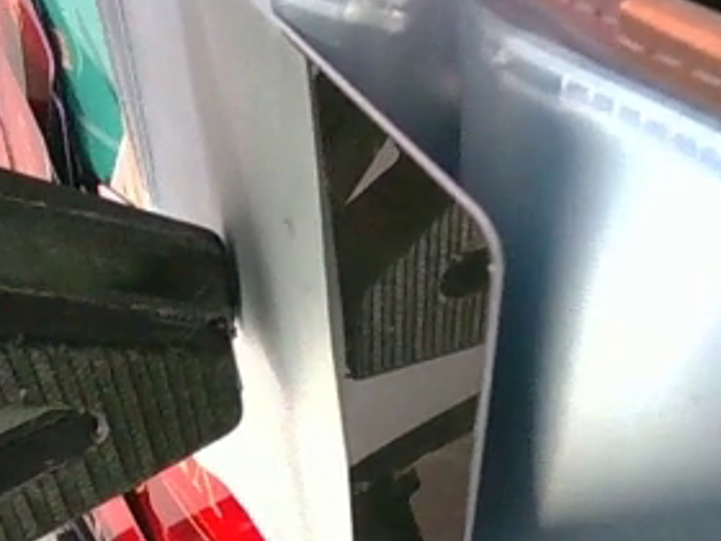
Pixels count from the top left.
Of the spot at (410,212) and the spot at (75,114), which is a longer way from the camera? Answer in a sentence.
The spot at (75,114) lies farther out.
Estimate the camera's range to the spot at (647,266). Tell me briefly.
Around 65 mm.
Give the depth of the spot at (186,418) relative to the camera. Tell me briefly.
Estimated at 107 mm.
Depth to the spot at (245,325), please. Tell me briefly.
Roughly 119 mm.
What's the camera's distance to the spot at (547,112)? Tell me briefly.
Estimated at 69 mm.
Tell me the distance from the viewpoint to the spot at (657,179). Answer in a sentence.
It's roughly 62 mm from the lens.
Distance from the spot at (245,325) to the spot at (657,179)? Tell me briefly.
Looks like 67 mm.
